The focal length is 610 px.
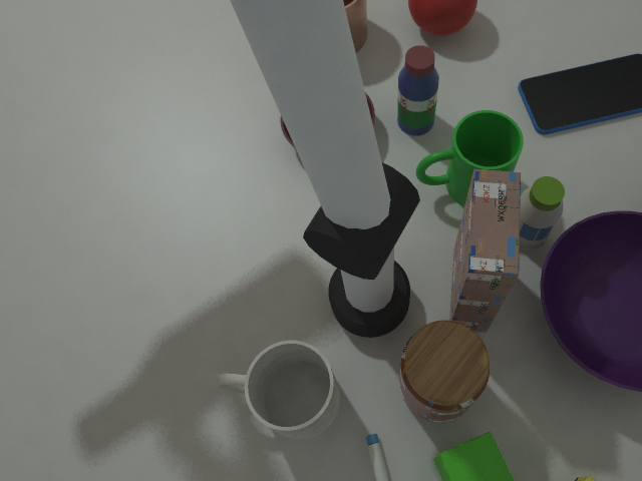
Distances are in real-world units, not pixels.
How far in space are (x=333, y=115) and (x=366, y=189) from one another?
0.252 ft

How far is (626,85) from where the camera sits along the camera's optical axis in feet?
2.25

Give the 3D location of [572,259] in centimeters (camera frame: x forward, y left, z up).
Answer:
(59.4, -25.3, -1.9)

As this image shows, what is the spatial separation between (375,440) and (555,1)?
58.4cm

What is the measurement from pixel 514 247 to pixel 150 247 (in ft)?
1.31

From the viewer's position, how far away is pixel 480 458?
48.8cm

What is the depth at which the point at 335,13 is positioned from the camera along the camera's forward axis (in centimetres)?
26.3

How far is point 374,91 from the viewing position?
0.73 meters

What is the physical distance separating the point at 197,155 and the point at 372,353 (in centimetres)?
31.0

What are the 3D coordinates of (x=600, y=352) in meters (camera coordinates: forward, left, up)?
(0.571, -0.271, -0.109)

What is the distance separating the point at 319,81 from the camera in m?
0.28

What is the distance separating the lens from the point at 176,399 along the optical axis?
605 mm

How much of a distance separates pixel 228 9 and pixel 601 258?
21.89 inches

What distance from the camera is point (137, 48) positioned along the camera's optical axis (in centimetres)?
79.0

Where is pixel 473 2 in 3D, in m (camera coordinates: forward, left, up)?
(0.701, -0.180, 0.280)

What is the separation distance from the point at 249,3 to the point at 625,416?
1.673 ft

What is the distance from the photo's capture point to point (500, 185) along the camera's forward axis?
0.47 metres

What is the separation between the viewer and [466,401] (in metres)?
0.49
